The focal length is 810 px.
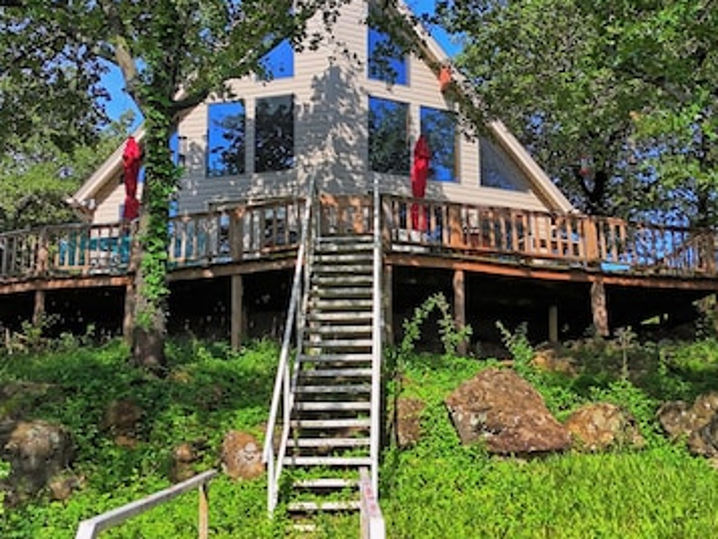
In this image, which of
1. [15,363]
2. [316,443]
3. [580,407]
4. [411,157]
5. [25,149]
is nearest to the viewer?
[316,443]

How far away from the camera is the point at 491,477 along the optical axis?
899 cm

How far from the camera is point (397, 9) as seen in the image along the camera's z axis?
1654 centimetres

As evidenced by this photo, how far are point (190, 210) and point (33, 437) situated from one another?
9276 millimetres

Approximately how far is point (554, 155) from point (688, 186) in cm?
368

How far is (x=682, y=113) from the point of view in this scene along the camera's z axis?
26.6ft

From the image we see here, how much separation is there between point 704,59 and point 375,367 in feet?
18.0

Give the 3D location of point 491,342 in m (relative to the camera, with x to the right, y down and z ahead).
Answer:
(2.81, 1.56, 17.01)

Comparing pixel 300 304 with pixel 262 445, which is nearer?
pixel 262 445

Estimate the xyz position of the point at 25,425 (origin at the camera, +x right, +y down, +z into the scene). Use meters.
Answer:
(-4.04, 1.89, 9.79)

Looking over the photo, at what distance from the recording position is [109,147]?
3580 cm

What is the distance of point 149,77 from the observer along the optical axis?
12.9 meters

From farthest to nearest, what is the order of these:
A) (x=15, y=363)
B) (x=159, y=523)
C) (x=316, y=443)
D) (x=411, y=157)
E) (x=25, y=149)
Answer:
(x=25, y=149)
(x=411, y=157)
(x=15, y=363)
(x=316, y=443)
(x=159, y=523)

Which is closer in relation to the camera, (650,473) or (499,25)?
(650,473)

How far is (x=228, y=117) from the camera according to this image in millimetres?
18337

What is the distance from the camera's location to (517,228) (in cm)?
1505

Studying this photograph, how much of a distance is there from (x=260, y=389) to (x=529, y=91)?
733 cm

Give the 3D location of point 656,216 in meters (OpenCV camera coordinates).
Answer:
(9.19, -1.64, 24.86)

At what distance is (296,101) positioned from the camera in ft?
58.5

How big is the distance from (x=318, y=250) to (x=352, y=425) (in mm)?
5121

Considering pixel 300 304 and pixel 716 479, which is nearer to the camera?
pixel 716 479

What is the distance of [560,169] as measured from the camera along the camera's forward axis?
78.7 ft

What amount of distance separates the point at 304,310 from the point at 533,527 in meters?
5.69
